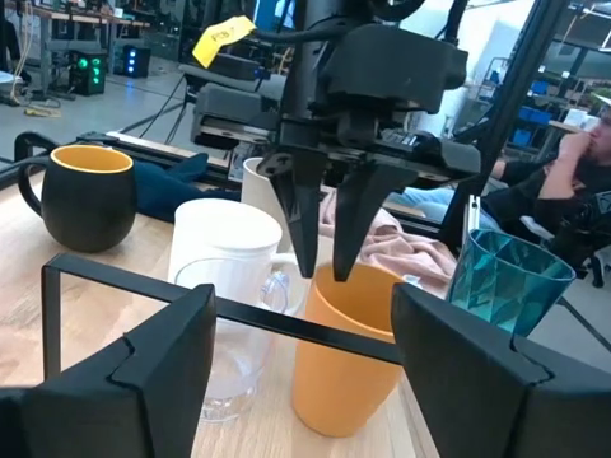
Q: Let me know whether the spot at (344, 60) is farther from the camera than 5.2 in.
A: Yes.
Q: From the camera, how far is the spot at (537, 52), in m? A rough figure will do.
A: It's about 0.69 m away.
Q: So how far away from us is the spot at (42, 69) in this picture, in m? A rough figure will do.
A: I'd estimate 4.02 m.
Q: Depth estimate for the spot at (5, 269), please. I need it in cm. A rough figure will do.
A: Roughly 41 cm.
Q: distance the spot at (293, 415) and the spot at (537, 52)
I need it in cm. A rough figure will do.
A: Approximately 67 cm.
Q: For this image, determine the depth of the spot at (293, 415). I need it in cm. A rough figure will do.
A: Approximately 35 cm.
